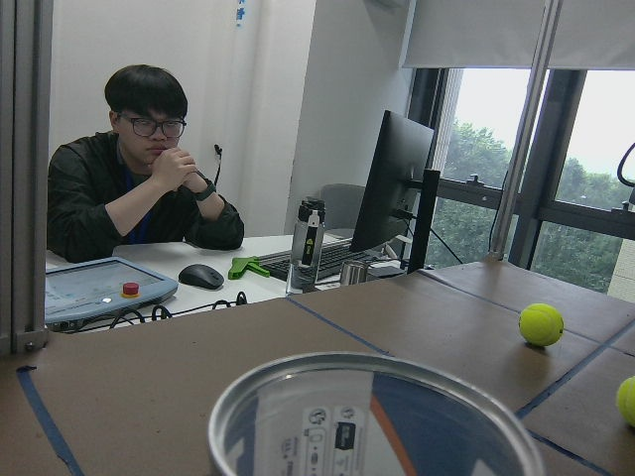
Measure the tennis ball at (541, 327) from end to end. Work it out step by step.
True size ≈ 6.5 cm
Edge pixels: (541, 303), (541, 345)
Apparent size = 345 - 303 = 42 px
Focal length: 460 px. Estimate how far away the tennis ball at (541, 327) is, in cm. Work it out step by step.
Depth = focal length · true size / apparent size = 460 · 6.5 / 42 = 71.2 cm
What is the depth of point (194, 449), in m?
0.40
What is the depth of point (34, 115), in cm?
44.1
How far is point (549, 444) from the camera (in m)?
0.48
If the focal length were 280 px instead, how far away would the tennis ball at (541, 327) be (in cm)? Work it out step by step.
Depth = focal length · true size / apparent size = 280 · 6.5 / 42 = 43.3 cm
